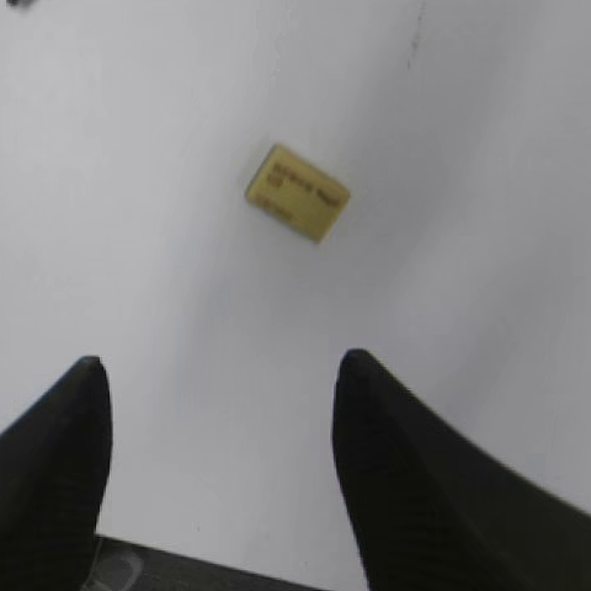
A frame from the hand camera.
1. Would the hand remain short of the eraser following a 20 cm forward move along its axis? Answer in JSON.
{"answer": false}
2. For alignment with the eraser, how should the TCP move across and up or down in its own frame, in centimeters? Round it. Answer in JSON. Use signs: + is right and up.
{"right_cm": 3, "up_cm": 1}
